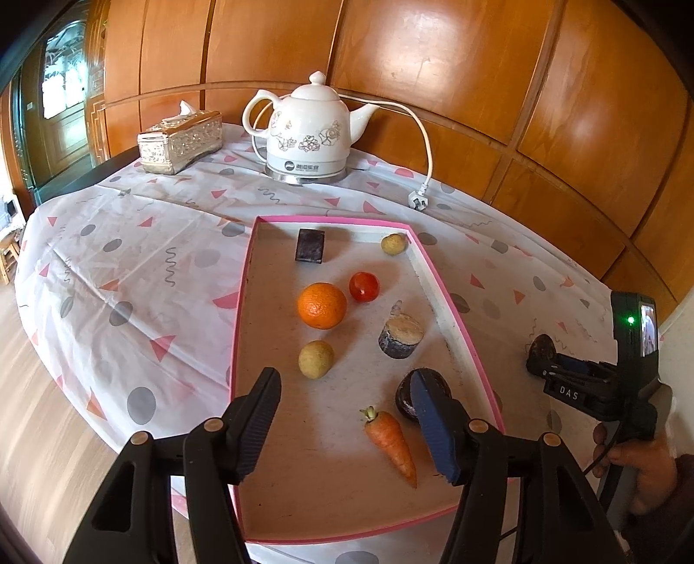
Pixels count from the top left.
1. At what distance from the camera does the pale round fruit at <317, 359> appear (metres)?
about 0.185 metres
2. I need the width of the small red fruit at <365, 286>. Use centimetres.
about 2.9 centimetres
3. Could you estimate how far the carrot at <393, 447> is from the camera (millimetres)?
about 157 millimetres
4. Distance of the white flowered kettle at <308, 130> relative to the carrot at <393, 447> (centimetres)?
about 41.9 centimetres
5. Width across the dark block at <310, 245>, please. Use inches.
about 1.0 inches
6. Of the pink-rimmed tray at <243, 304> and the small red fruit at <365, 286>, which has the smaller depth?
the pink-rimmed tray
